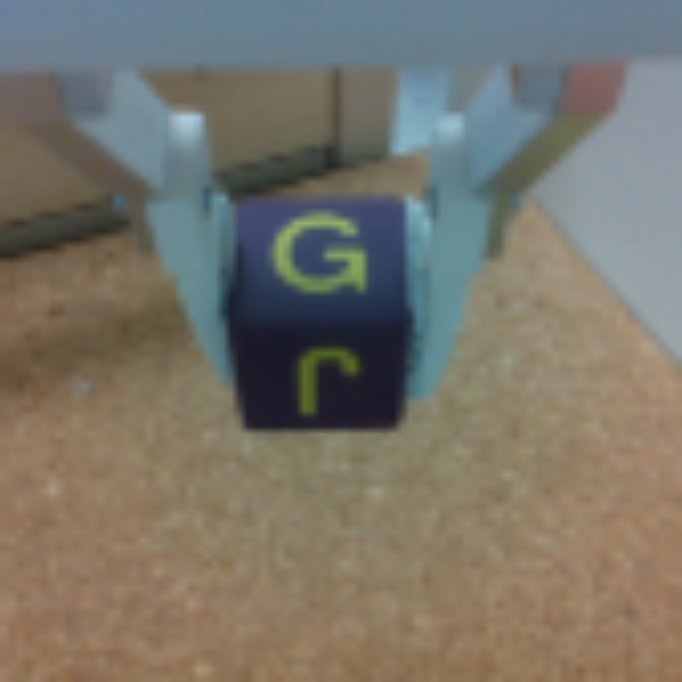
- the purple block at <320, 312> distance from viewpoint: 17.8 centimetres
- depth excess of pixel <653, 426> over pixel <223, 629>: 6.2 centimetres
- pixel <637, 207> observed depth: 52.6 centimetres
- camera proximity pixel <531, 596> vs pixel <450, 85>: pixel <531, 596>
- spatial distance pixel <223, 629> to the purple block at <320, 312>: 18.7 centimetres
